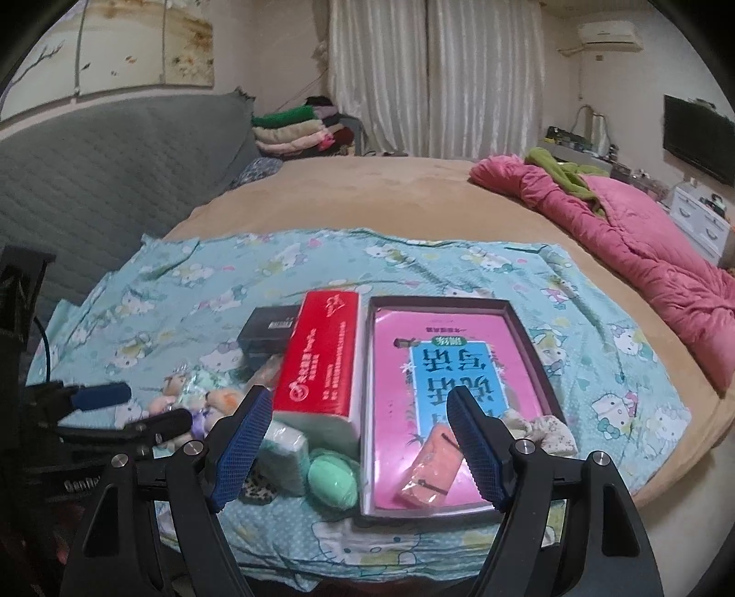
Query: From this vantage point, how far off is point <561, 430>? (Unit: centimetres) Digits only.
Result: 22.9
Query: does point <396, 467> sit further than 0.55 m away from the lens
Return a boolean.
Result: False
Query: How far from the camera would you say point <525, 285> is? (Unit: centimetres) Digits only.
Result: 50.2
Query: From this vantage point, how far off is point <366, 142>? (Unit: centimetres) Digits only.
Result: 246.0
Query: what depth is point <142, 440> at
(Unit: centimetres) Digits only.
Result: 10.0
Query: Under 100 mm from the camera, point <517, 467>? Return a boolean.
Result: True
